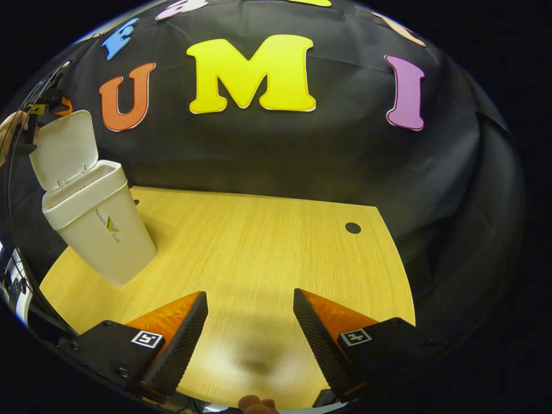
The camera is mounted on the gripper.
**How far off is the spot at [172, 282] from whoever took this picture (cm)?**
approximately 35.1 cm

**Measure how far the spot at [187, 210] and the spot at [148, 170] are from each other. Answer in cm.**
approximately 26.3 cm

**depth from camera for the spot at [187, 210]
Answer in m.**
approximately 0.587 m

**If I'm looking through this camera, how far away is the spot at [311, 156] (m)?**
approximately 0.530 m

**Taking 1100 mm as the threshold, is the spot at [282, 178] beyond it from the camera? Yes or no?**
no

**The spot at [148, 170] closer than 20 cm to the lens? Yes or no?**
no

